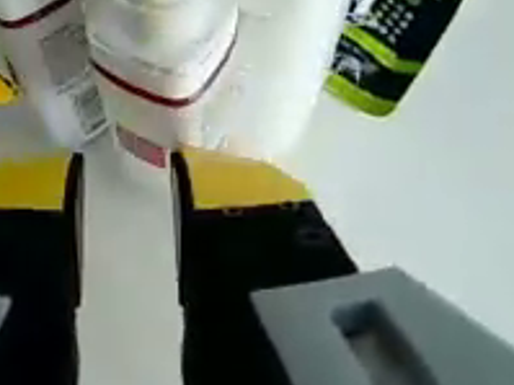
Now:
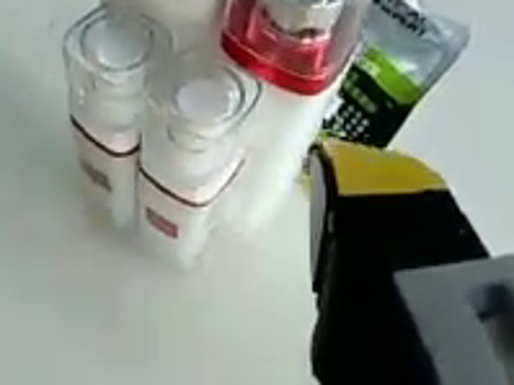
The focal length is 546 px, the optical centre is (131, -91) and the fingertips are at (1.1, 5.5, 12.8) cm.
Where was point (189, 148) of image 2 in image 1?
[152, 3]
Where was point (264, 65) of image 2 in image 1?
out of view
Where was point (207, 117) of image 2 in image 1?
out of view
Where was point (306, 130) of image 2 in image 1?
out of view
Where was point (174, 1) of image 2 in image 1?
out of view
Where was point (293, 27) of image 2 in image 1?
out of view
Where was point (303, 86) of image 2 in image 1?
out of view
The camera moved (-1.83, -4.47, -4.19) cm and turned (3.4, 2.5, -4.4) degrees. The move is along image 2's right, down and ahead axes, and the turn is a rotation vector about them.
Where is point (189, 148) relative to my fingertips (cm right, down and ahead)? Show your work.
Match in image 1: (152, 3)
Lens distortion: too large to triangulate
Depth ≈ 14.2 cm
Right of the camera ≈ 1.6 cm
Down from the camera ≈ 6.7 cm
Offset = (right, down, depth) - fingertips = (1.6, 6.7, 14.2) - (1.1, 5.5, 12.8) = (0.5, 1.2, 1.4) cm
Would the fingertips close on that exact spot? maybe
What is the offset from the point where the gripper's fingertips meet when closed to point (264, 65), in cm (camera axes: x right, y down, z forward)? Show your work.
Match in image 1: out of view, so can't triangulate
Depth ≈ 14.6 cm
Right of the camera ≈ 3.8 cm
Down from the camera ≈ 4.4 cm
Offset = (right, down, depth) - fingertips = (3.8, 4.4, 14.6) - (1.1, 5.5, 12.8) = (2.7, -1.1, 1.8) cm
Would the fingertips close on that exact spot? no
